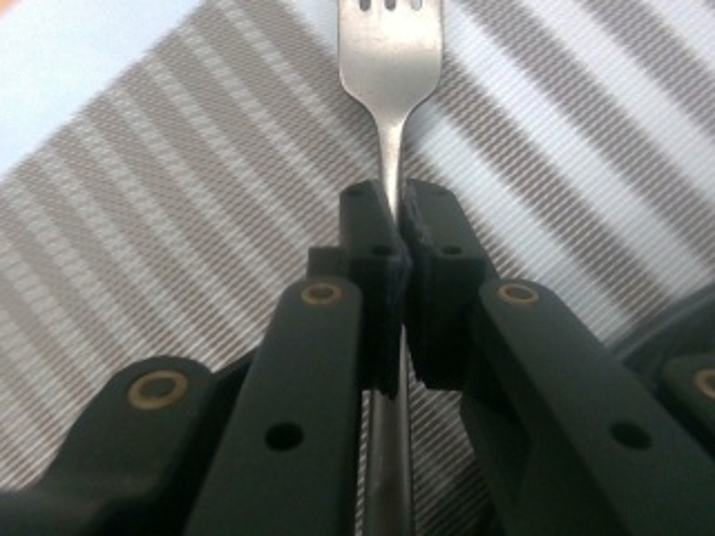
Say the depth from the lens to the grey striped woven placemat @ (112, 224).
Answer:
126 mm
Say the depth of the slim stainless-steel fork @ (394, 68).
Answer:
108 mm
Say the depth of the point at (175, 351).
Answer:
123 mm
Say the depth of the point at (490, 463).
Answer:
78 mm
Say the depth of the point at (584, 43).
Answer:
121 mm
